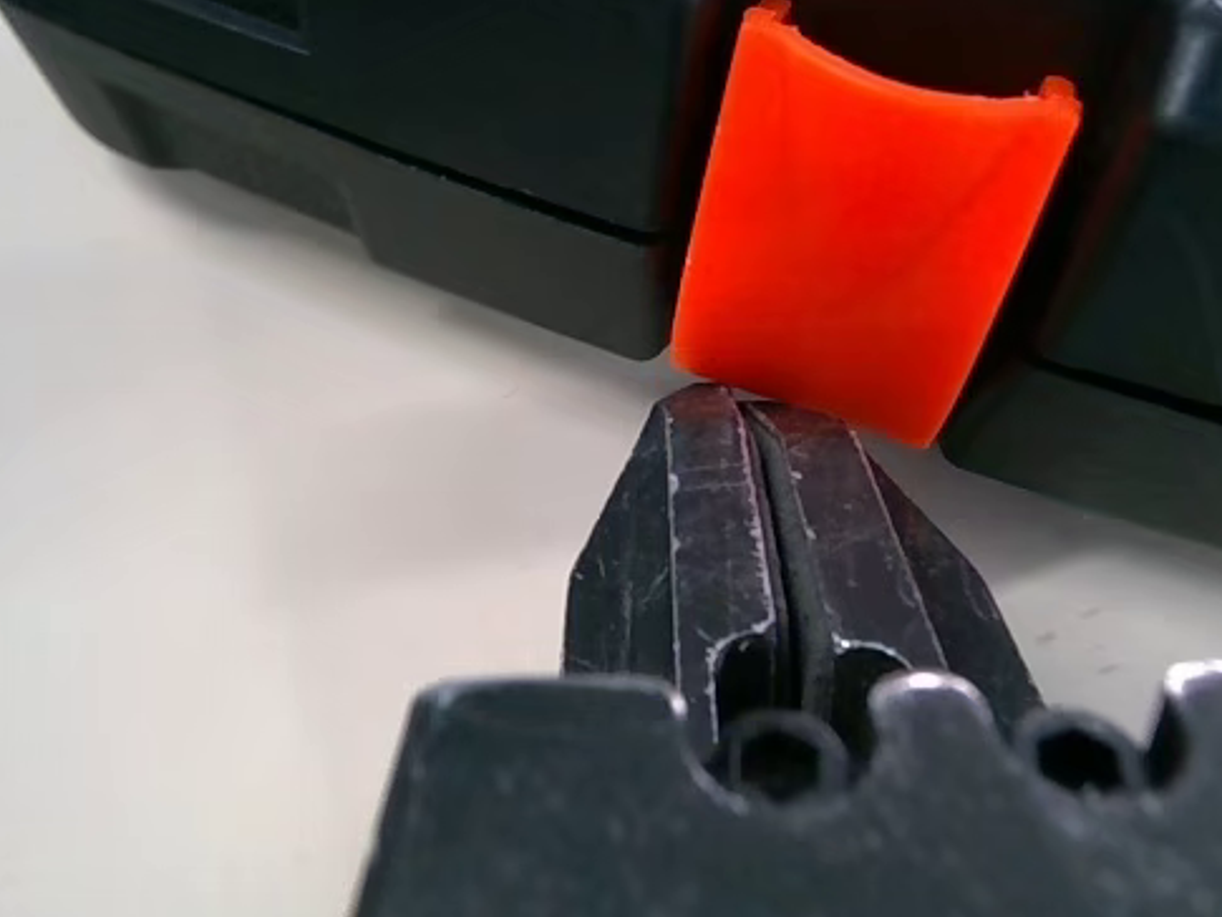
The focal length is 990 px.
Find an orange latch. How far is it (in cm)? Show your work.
Location: (867, 215)
Edge pixels: (705, 181), (1013, 268)
Size in pixels = sqrt((1013 - 705)**2 + (268 - 181)**2) = 320 px
Actual size ~ 2.6 cm
Depth = focal length * actual size / size in pixels = 990 * 2.6 / 320 = 8.0 cm
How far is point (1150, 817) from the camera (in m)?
0.047
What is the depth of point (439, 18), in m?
0.089
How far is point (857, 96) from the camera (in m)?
0.074
